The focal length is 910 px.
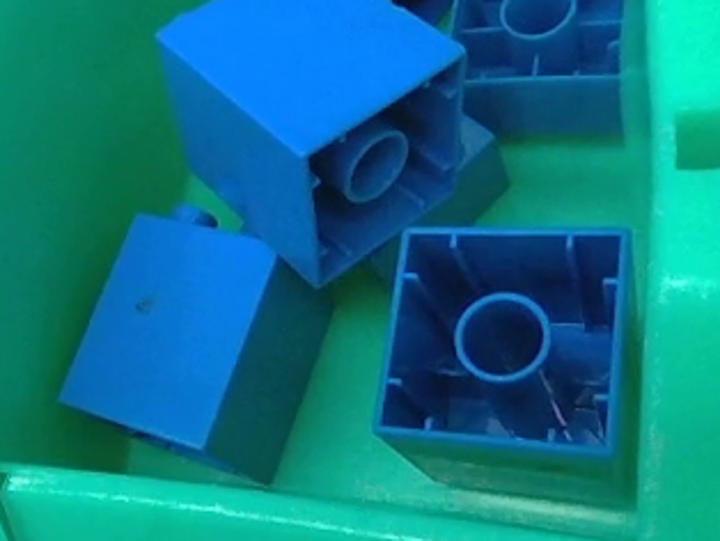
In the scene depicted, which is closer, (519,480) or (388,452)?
(519,480)

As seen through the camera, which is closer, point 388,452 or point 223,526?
point 223,526

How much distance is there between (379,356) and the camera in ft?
0.576

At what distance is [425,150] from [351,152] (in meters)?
0.020

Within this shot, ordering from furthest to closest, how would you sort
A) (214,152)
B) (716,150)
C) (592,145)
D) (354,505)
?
(592,145) → (214,152) → (354,505) → (716,150)

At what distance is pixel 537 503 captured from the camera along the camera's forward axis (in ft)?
0.502

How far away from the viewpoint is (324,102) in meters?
0.131

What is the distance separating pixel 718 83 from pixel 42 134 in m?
0.108

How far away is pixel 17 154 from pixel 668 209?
0.104 m

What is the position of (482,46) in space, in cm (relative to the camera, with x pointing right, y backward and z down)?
(2.2, -17.3, -4.1)

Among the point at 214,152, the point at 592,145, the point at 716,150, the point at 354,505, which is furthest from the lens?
the point at 592,145

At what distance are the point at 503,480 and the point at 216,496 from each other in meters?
0.044

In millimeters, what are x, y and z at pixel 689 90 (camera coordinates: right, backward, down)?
(32, -94, -18)

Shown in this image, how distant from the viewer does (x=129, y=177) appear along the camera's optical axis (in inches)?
6.99

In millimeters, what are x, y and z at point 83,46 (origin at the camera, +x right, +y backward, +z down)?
(-51, -164, -42)

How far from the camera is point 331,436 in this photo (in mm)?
172

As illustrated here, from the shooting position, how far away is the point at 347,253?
5.94 inches

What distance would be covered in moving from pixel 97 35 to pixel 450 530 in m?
0.112

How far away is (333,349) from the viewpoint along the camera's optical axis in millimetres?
179

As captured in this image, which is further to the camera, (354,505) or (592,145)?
(592,145)

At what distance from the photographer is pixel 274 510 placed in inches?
4.84

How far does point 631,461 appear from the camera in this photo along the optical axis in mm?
120

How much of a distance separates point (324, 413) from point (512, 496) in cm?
4.0
